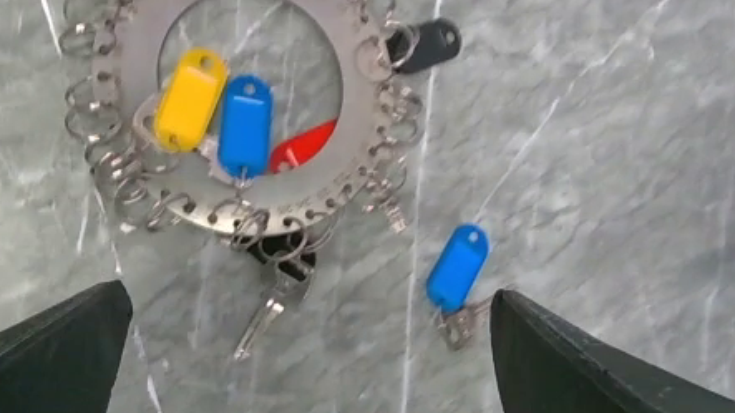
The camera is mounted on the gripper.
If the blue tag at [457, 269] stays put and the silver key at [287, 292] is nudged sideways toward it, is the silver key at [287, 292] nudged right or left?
right
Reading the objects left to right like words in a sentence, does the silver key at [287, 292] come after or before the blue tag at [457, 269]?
before
